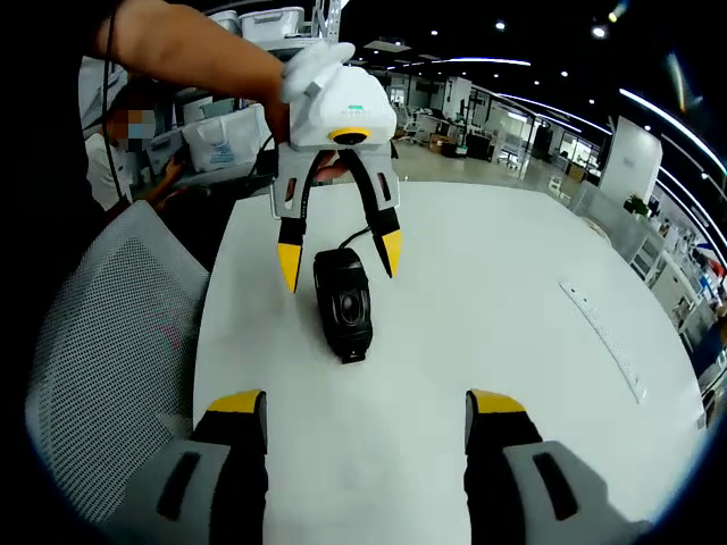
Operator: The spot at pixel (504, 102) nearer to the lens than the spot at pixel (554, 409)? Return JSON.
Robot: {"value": false}
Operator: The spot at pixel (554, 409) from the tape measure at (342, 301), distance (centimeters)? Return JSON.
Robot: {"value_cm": 27.4}
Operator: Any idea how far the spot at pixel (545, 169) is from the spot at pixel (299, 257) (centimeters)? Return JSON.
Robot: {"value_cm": 622.2}
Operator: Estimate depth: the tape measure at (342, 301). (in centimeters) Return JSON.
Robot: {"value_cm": 20.6}
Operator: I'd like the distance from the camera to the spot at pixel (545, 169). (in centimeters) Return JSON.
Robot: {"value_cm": 399.8}
